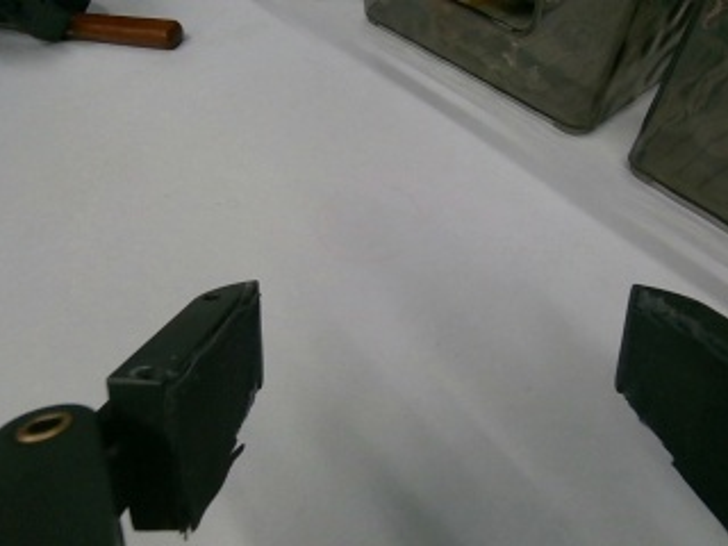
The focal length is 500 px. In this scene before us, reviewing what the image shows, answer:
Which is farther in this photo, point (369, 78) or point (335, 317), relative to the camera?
point (369, 78)

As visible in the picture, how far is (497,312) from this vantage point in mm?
156

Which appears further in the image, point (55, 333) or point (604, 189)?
point (604, 189)

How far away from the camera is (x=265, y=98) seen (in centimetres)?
23.4

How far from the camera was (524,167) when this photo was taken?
194mm

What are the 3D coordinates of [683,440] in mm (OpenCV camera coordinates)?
(52, 27, 78)

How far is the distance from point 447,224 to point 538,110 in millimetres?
78

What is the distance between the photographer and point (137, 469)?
0.067m

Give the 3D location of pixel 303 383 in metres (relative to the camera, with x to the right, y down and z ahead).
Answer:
(-0.018, 0.033, 0.147)

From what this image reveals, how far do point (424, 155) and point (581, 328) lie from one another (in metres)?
0.094

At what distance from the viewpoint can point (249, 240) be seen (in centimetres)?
18.2

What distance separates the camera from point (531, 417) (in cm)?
13.5

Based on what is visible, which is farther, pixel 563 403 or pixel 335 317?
pixel 335 317

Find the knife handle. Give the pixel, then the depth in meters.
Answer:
[123,30], 0.267 meters

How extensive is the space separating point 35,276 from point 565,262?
185mm

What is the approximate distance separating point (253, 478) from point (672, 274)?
0.479 ft

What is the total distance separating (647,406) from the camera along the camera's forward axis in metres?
0.087

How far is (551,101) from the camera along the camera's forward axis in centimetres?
20.4
